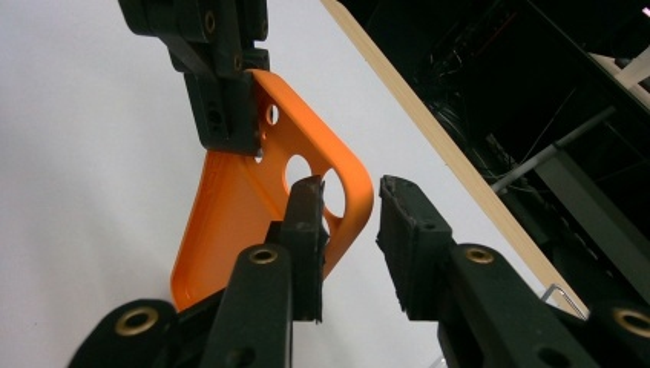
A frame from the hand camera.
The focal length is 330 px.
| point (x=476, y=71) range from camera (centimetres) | 185.0 |
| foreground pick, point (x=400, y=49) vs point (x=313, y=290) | point (x=313, y=290) |
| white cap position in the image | not in this picture |
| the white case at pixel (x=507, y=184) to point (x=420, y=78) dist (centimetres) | white case not found |
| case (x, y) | (x=232, y=207) |
